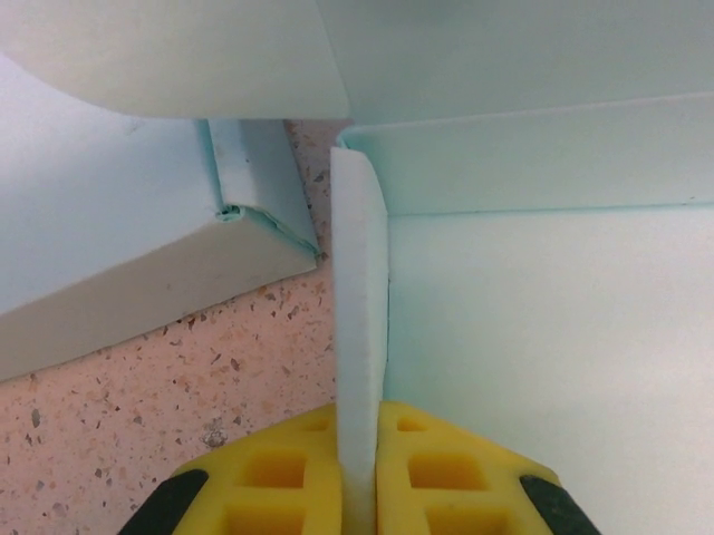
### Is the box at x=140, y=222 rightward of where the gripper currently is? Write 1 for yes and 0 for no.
0

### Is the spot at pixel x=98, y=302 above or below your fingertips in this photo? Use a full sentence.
In the photo, the spot at pixel x=98, y=302 is above the fingertips.

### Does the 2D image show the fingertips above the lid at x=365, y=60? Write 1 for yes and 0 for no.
0.

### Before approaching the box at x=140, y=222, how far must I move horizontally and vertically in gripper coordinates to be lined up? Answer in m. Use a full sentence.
To line the gripper up with the box at x=140, y=222 in its own frame, it should move 0.044 metres to the left and 0.042 metres up.

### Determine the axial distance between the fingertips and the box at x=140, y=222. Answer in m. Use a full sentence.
Moving straight along its axis, the tool tip reaches the level of the box at x=140, y=222 after 0.011 metres.

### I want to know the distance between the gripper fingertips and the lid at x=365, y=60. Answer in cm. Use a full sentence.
The gap between the jaw tips and the lid at x=365, y=60 is about 7.1 centimetres.

